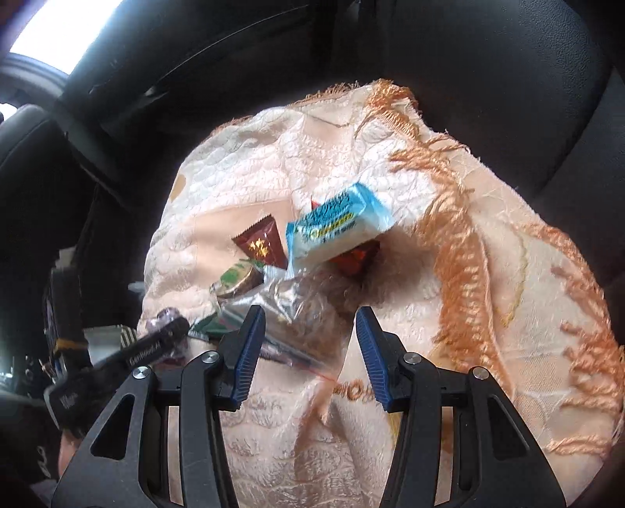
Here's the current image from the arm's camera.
Give your best guess for how wide the blue snack packet at [352, 217] is. [centimetres]
3.5 centimetres
In terms of depth, which comes first from the camera: the red foil packet at [261, 242] or the blue snack packet at [352, 217]?
the blue snack packet
Distance from the red foil packet at [261, 242] to the blue snack packet at [352, 217]? [centimetres]
13.0 centimetres
